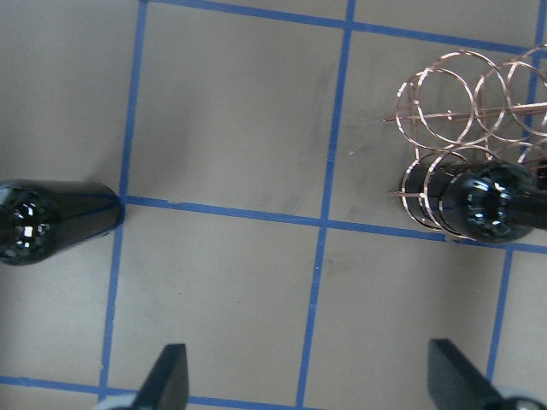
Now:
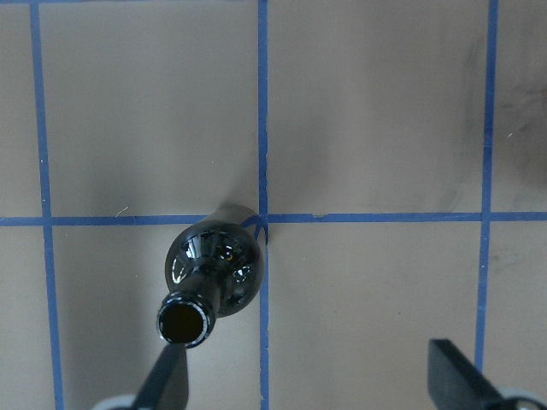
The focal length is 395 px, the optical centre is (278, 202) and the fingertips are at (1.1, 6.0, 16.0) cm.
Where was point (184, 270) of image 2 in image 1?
out of view
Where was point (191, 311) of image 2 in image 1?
out of view
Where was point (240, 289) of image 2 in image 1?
[40, 241]
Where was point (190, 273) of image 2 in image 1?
out of view
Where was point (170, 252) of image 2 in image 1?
out of view
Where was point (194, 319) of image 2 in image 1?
out of view
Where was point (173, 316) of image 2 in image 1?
out of view
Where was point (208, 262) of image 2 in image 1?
[3, 213]
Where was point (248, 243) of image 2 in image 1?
[55, 207]
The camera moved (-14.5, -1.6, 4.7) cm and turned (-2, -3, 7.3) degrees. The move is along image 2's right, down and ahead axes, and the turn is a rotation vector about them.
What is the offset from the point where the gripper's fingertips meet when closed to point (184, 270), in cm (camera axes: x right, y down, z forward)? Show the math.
Same point in image 1: out of view, so can't triangulate
Estimated depth ≈ 26.7 cm
Right of the camera = (x − centre x) × depth ÷ focal length = (184 − 278) × 26.7 ÷ 395 = -6.4 cm
Down from the camera = (y − centre y) × depth ÷ focal length = (270 − 202) × 26.7 ÷ 395 = 4.6 cm
Offset = (right, down, depth) − fingertips = (-6.4, 4.6, 26.7) − (1.1, 6.0, 16.0) = (-7.5, -1.4, 10.7) cm
Between the fingers? no
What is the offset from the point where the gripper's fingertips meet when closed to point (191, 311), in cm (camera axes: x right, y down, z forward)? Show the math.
Same point in image 1: out of view, so can't triangulate
Estimated depth ≈ 19.1 cm
Right of the camera = (x − centre x) × depth ÷ focal length = (191 − 278) × 19.1 ÷ 395 = -4.2 cm
Down from the camera = (y − centre y) × depth ÷ focal length = (311 − 202) × 19.1 ÷ 395 = 5.3 cm
Offset = (right, down, depth) − fingertips = (-4.2, 5.3, 19.1) − (1.1, 6.0, 16.0) = (-5.3, -0.7, 3.1) cm
Between the fingers? no
